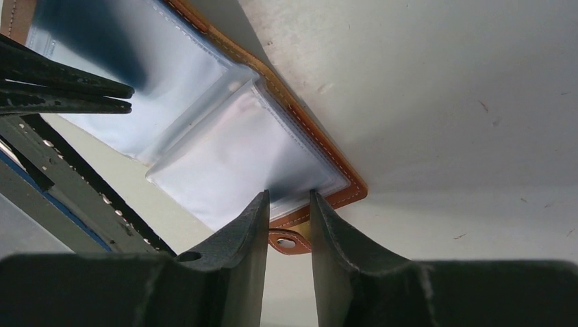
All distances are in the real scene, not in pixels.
Prompt: How far is it from point <211, 113> over to point <553, 166>?
Response: 13.6 centimeters

Prompt: Seen from the camera, which is farther off, point <405, 225> or point <102, 34>?
Response: point <405, 225>

Prompt: whats closer to the camera point <74, 182> or point <211, 113>
Response: point <211, 113>

Prompt: What is the true 3D distance from point <405, 225> to point <102, 34>?
Response: 16.1 centimeters

Prompt: From this vantage point, how far off is point <294, 76>?
Response: 11.7 centimeters

Prompt: From this vantage point, how far off is point <553, 166>?
Response: 10.8 centimeters

Prompt: How far would I have to move to get from point <294, 76> to point <320, 217> in a straight line?
Response: 5.6 centimeters

